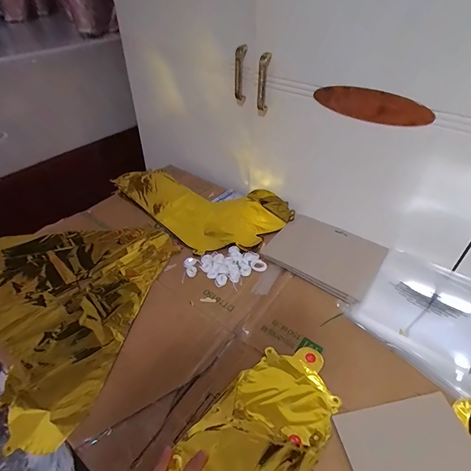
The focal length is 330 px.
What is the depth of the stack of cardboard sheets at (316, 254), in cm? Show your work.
Opposite edges: (277, 232), (372, 283)
Actual size ≈ 21.5 cm
Apparent size = √((372 − 277)² + (283 − 232)²) = 108 px
Depth = focal length × actual size / apparent size = 330 × 21.5 / 108 = 65.7 cm
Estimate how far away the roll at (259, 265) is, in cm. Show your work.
Opposite edges: (250, 265), (267, 265)
Actual size ≈ 3.1 cm
Apparent size = 267 − 250 = 17 px
Depth = focal length × actual size / apparent size = 330 × 3.1 / 17 = 60.2 cm
